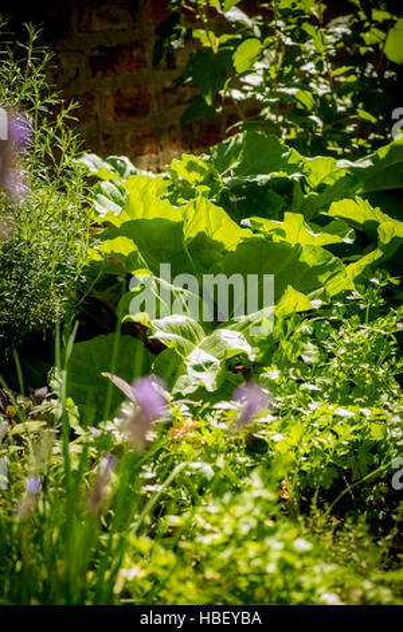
1. The green leaf at (301, 230) to the red brick at (118, 59), how far?
4.5 ft
2. Which of the spot at pixel (0, 327) and the red brick at (118, 59) is at the front, depth-wise?
the spot at pixel (0, 327)
3. Pick the farther one: the spot at pixel (139, 213) or the spot at pixel (171, 38).
the spot at pixel (171, 38)
4. Estimate the real-world distance between the spot at pixel (139, 213) and the spot at pixel (171, 38).
3.0 ft
